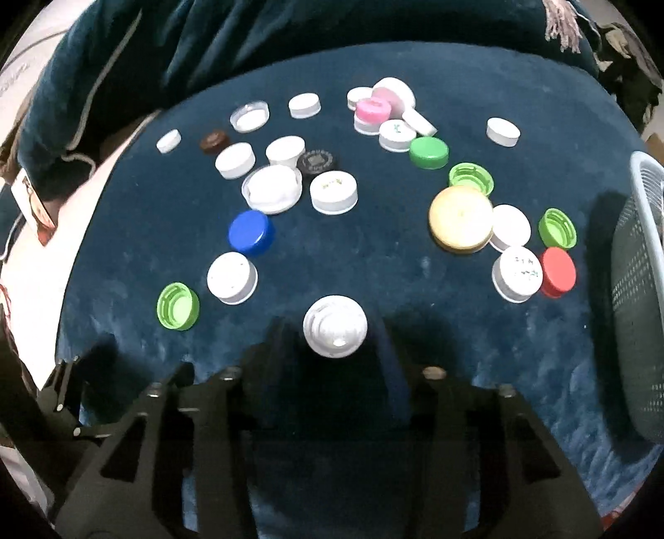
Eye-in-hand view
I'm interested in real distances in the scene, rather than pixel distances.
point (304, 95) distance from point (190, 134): 14.9 centimetres
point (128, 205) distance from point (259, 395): 26.9 centimetres
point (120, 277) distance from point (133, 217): 6.7 centimetres
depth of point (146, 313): 15.4 centimetres
